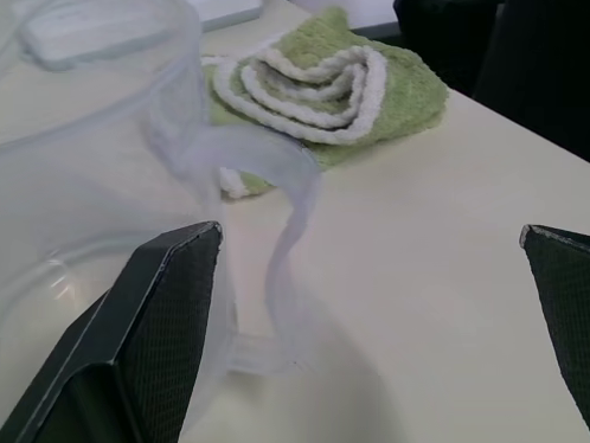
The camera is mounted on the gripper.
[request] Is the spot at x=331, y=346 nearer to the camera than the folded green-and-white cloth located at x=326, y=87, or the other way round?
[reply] Looks like the spot at x=331, y=346.
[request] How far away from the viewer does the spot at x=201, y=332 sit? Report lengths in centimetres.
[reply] Estimated at 8.6 cm.
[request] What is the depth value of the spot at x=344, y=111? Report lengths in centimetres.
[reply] Around 24.6 cm.
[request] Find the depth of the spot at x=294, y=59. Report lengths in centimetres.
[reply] 27.3 cm from the camera.
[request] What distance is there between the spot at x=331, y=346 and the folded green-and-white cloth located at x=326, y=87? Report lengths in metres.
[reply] 0.153 m
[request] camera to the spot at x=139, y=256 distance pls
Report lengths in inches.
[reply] 2.9 in or so.
